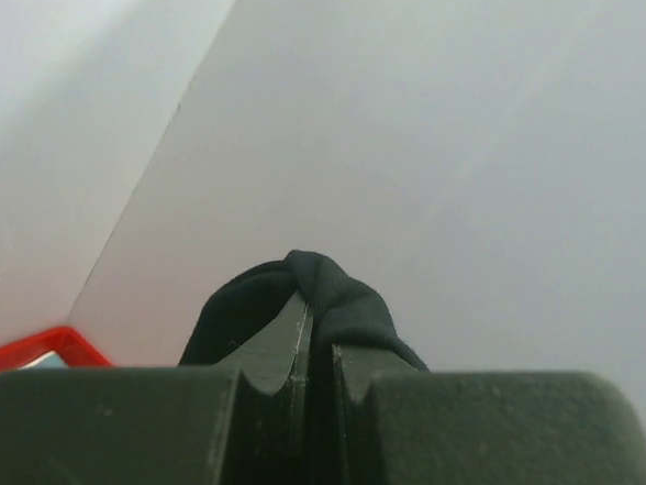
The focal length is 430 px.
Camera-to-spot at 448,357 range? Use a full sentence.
From where the picture was taken, the spot at 448,357 is about 57.2 cm away.
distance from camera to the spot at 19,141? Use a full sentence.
The spot at 19,141 sits 45.1 cm from the camera.
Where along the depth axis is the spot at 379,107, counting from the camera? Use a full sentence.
From the lens, the spot at 379,107 is about 56.0 cm away.
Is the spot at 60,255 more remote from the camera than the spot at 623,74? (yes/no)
Yes
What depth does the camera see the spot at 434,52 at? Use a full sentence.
Measured from the camera, the spot at 434,52 is 53.2 cm away.
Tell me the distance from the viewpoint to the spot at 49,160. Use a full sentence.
From the viewpoint of this photo, the spot at 49,160 is 50.1 cm away.
